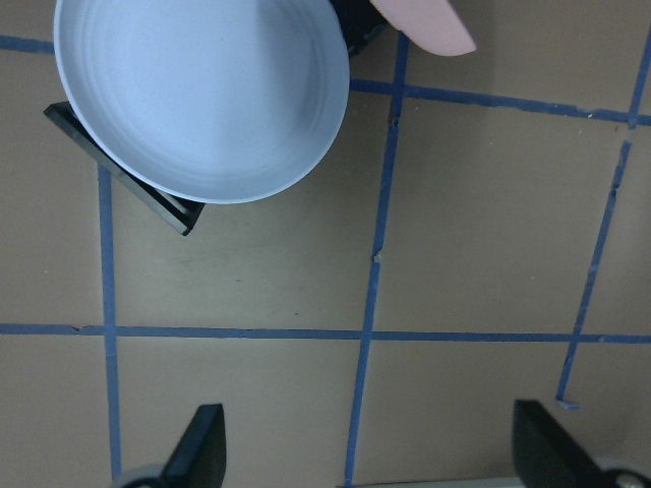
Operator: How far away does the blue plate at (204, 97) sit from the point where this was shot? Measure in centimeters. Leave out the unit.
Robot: 36.8
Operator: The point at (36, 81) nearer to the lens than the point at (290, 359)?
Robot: Yes
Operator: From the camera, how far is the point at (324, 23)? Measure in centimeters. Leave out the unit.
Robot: 34.6
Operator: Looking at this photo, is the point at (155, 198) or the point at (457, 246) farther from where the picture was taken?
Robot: point at (457, 246)
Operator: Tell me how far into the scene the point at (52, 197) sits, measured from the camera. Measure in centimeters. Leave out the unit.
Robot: 39.6
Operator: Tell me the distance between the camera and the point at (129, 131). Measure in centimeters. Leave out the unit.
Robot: 34.6
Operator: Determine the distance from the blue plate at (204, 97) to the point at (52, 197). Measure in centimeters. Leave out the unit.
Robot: 15.7
